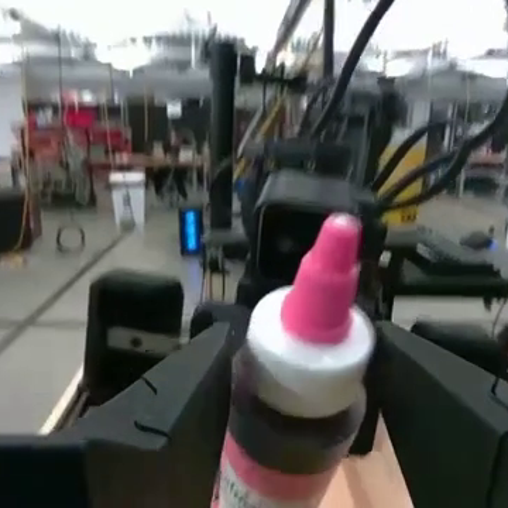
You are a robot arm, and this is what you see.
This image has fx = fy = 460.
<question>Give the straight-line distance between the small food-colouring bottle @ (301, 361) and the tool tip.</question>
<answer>Estimated at 0.019 meters.</answer>
